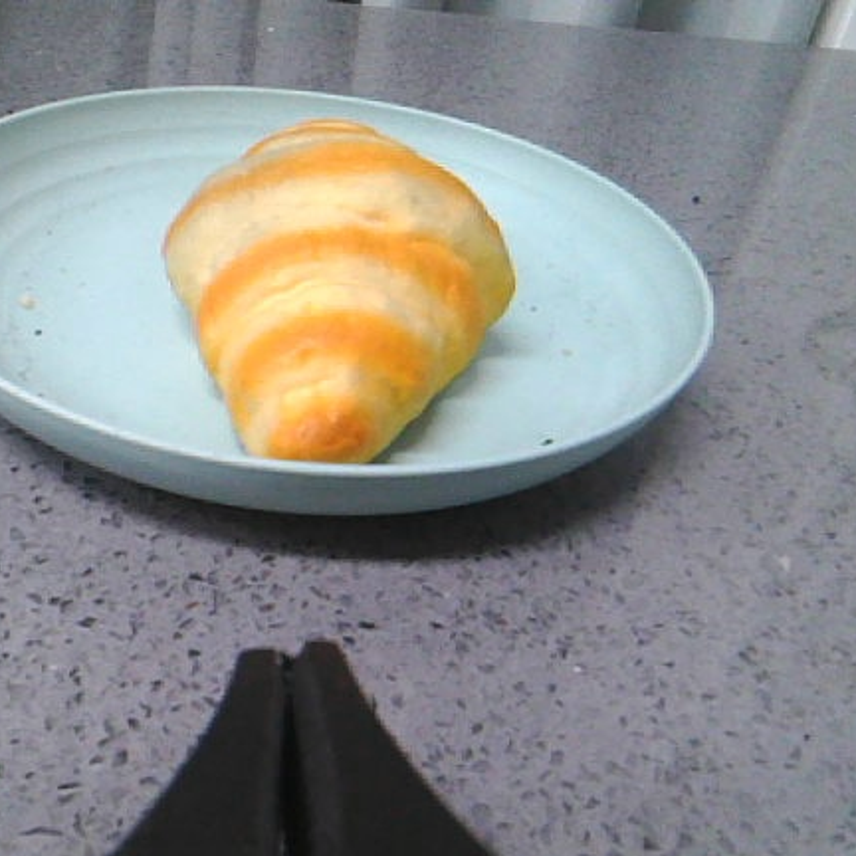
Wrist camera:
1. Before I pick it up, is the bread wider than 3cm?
yes
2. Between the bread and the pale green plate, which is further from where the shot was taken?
the pale green plate
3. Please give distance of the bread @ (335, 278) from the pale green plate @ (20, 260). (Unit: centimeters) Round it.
approximately 11cm
